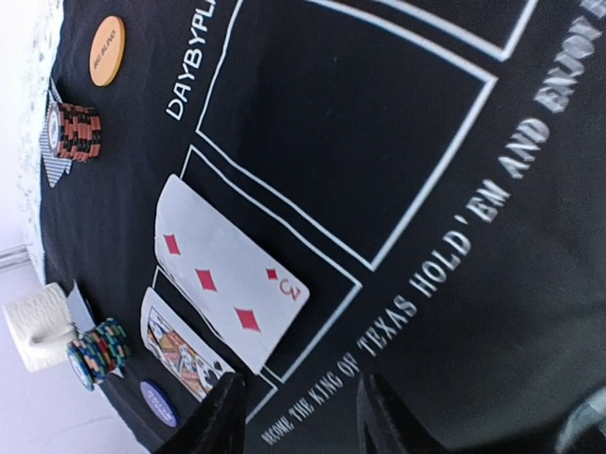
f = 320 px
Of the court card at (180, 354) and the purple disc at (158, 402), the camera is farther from the purple disc.
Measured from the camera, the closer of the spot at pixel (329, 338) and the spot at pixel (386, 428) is the spot at pixel (386, 428).
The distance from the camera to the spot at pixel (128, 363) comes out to 244 millimeters.
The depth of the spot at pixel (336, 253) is 108 millimeters.
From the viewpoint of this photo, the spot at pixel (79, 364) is 188 millimeters away.
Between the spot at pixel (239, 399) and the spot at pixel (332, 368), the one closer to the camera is the spot at pixel (239, 399).
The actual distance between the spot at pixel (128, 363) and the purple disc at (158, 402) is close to 49 millimeters.
